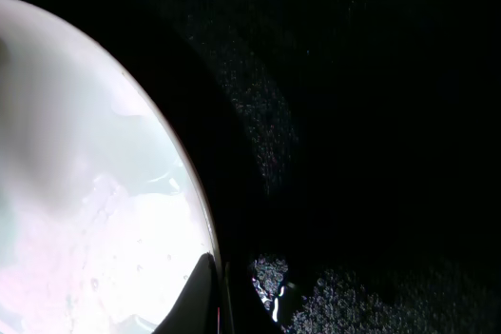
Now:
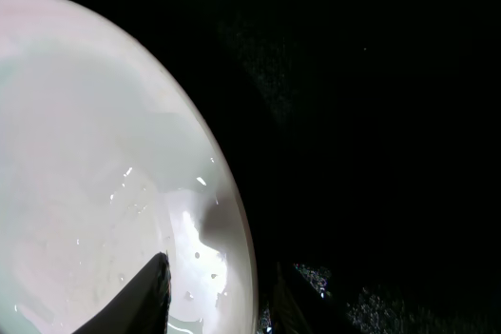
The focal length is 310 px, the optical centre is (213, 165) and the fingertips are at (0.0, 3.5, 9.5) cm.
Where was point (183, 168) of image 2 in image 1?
[150, 170]
